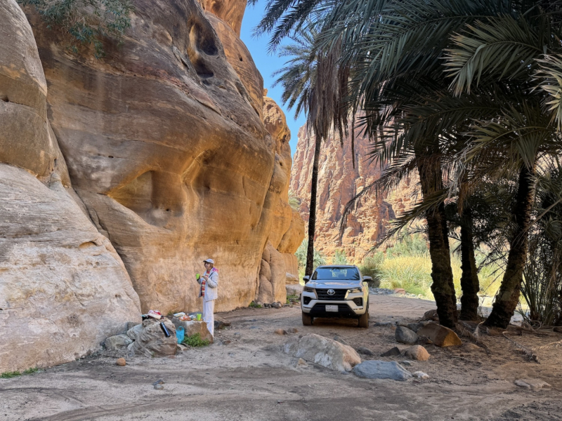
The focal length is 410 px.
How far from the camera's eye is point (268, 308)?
50.5ft

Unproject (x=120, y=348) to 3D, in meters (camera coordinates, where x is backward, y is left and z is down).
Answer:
(-6.48, 2.52, 2.16)

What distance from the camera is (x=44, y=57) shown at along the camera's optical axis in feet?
29.8

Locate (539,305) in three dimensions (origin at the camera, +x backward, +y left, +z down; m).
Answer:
(-11.88, -7.41, 2.73)

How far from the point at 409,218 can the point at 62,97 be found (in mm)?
7891

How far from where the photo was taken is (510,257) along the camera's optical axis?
10.1 meters

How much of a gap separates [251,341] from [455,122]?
5756 mm

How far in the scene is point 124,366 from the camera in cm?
588

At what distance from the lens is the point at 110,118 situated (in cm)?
969

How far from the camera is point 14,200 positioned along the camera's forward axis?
625cm

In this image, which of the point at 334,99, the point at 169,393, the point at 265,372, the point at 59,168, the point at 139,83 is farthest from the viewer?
the point at 334,99

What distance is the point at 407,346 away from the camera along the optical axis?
850 cm

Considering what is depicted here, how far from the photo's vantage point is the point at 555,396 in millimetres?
5363

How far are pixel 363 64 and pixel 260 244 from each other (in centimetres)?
872

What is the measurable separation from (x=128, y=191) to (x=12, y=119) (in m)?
3.48

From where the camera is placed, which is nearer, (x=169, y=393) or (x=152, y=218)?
(x=169, y=393)

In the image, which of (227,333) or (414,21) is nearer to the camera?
(414,21)

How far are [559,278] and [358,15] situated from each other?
8596mm

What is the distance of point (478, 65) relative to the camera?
21.2 ft

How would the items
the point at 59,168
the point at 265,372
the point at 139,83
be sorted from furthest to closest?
the point at 139,83
the point at 59,168
the point at 265,372

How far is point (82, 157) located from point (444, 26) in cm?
774

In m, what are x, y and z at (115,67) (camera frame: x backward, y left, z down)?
(-9.87, 3.95, -3.41)

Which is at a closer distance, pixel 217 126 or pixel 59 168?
pixel 59 168
